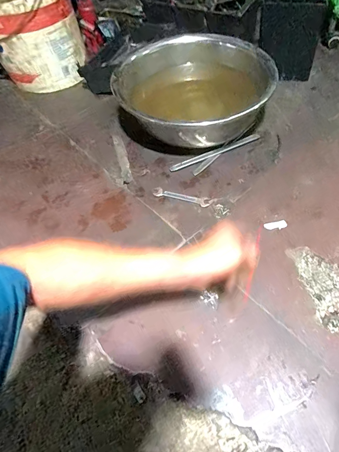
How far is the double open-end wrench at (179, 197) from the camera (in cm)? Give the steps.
Edges: (153, 191), (210, 204)
True span across the line of sight ~ 14.3 cm
Span in the image = sqrt((210 - 153)**2 + (204 - 191)**2) = 58 px
Focal length ~ 300 px
Distance = focal length * true span / span in the image = 300 * 14.3 / 58 = 74.0 cm
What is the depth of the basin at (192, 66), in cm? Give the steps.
Edges: (110, 86), (277, 86)
True span across the line of sight ~ 47.9 cm
Span in the image = 277 - 110 = 167 px
Distance = focal length * true span / span in the image = 300 * 47.9 / 167 = 86.0 cm
